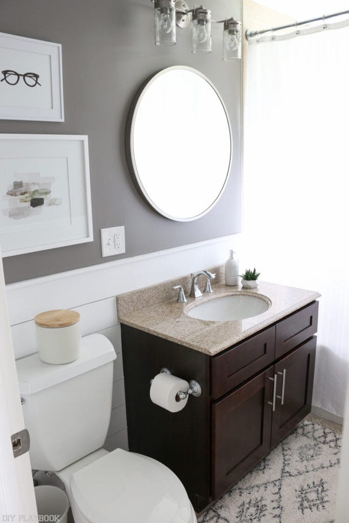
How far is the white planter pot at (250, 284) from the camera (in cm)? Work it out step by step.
Opposite edges: (241, 283), (258, 284)
Real span: about 8.9 cm
Span in the image = sqrt((258 - 241)^2 + (284 - 283)^2) = 17 px
Focal length: about 450 px
Depth = focal length * real span / span in the image = 450 * 8.9 / 17 = 235.6 cm
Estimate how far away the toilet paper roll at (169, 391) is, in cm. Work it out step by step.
Opposite edges: (169, 372), (169, 412)
Real span: about 15.2 cm
Span in the image = 412 - 372 = 40 px
Depth = focal length * real span / span in the image = 450 * 15.2 / 40 = 171.0 cm
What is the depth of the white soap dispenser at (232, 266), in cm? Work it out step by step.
Opposite edges: (231, 249), (231, 286)
Real span: about 19.9 cm
Span in the image = 286 - 249 = 37 px
Depth = focal length * real span / span in the image = 450 * 19.9 / 37 = 242.0 cm
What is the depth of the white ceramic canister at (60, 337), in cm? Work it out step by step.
Opposite edges: (58, 309), (57, 365)
Real span: about 19.9 cm
Span in the image = sqrt((58 - 57)^2 + (365 - 309)^2) = 56 px
Depth = focal length * real span / span in the image = 450 * 19.9 / 56 = 159.9 cm
